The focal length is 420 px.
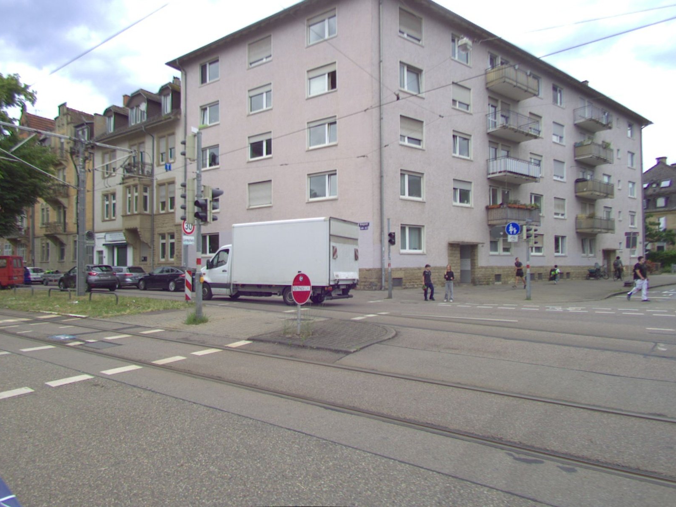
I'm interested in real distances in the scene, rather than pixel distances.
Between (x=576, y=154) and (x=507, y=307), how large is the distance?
2614 centimetres

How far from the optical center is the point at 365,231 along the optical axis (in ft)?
50.4

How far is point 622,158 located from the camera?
140 ft

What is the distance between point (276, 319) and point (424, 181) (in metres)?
15.5

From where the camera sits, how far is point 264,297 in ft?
51.8

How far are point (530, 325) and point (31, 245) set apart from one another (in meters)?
47.9

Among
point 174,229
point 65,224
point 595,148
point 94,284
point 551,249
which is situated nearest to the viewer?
point 94,284

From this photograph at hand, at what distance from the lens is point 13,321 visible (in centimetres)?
1144

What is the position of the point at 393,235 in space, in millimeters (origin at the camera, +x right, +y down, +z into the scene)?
(2411, -746, 18781)

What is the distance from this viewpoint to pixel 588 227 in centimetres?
3507

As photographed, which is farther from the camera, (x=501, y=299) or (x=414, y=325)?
(x=501, y=299)

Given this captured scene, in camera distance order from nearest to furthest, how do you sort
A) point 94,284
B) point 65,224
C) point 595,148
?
point 94,284 < point 595,148 < point 65,224

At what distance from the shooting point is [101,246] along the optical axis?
114 feet

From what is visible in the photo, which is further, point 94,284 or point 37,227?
point 37,227

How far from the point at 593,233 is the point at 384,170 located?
23.5m

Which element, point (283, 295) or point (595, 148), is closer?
point (283, 295)

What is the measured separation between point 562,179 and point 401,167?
1877 cm

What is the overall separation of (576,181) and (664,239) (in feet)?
121

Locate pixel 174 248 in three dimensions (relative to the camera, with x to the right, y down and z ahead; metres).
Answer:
(-11.81, -0.38, 29.62)

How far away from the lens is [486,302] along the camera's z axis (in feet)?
61.0

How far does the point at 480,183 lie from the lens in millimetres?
27654

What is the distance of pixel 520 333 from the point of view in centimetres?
900

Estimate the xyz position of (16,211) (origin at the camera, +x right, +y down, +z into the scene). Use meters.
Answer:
(-17.07, -2.18, 21.17)
